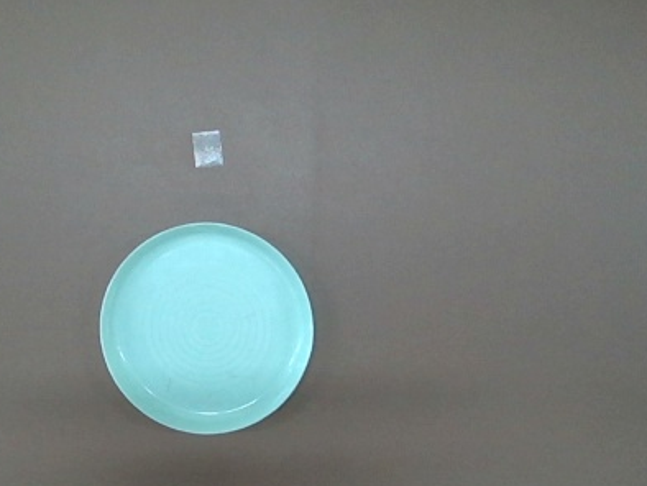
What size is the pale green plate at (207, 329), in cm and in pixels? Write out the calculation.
Real size ≈ 18.6 cm
Edge pixels: (110, 280), (302, 376)
Apparent size = √((302 - 110)² + (376 - 280)²) = 215 px
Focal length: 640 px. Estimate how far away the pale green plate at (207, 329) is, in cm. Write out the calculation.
Distance = focal length · real size / apparent size = 640 · 18.6 / 215 = 55.4 cm
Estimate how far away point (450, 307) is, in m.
0.564
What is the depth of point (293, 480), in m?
0.583
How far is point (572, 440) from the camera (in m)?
0.575
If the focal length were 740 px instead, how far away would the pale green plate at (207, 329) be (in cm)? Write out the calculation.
Distance = focal length · real size / apparent size = 740 · 18.6 / 215 = 64.0 cm
